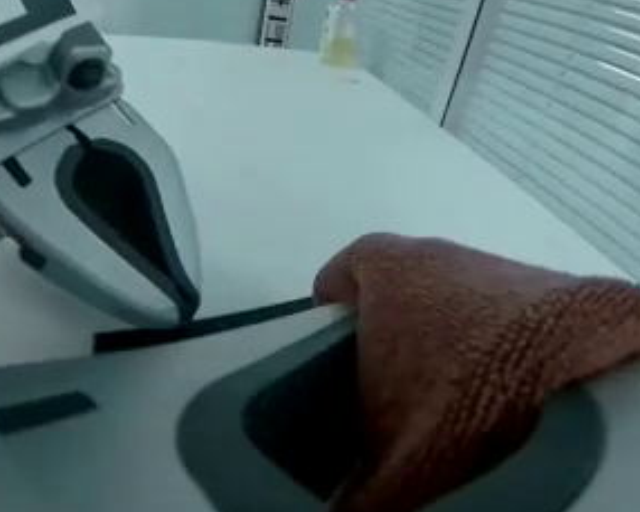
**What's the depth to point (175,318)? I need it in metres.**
0.163

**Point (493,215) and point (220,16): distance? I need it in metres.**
2.242

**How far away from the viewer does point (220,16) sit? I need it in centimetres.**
181.6

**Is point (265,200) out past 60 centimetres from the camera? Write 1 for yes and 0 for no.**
0

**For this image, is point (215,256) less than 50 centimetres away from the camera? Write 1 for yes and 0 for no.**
1

